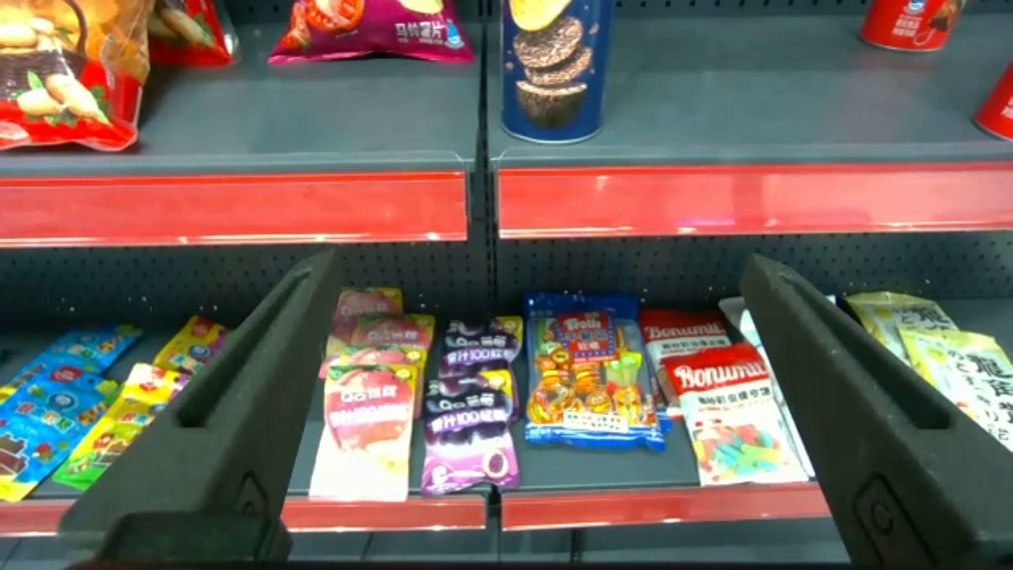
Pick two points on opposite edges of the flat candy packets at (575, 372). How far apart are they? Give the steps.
Actual size ~ 15.4 cm
Edges: (529, 372), (648, 372)
Size in pixels = 648 - 529 = 119 px
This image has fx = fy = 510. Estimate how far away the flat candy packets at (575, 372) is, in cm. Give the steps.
Depth = focal length * actual size / size in pixels = 510 * 15.4 / 119 = 66.0 cm
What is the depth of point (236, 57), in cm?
43.8
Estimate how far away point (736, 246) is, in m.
0.728
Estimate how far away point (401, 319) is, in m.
0.747
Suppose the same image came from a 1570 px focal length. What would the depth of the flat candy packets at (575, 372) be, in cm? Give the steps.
Depth = focal length * actual size / size in pixels = 1570 * 15.4 / 119 = 203.2 cm
